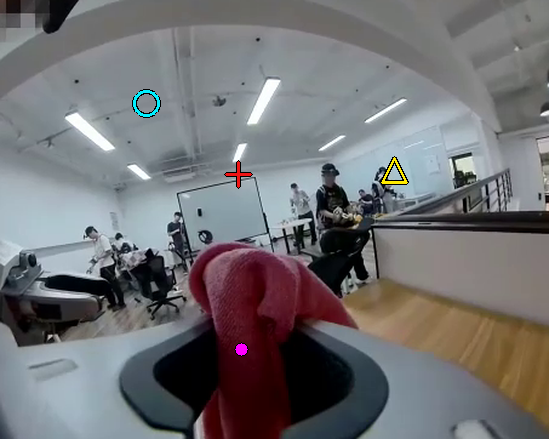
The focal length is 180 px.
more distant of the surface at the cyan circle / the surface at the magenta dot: the surface at the cyan circle
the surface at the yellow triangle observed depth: 491 cm
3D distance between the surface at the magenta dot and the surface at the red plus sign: 578 cm
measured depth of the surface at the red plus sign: 554 cm
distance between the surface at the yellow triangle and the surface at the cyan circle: 626 cm
